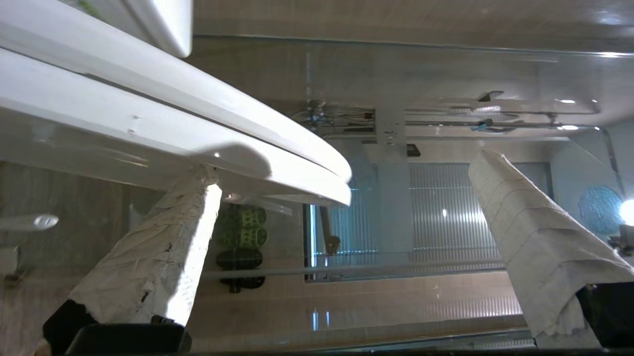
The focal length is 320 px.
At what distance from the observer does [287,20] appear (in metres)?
0.678

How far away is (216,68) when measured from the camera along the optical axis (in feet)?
2.355

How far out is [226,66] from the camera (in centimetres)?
71.7
